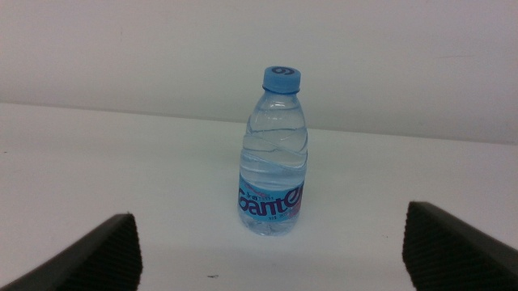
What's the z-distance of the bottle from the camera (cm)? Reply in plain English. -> Approximately 32.9 centimetres.
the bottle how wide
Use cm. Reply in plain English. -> Around 6.0 centimetres across.
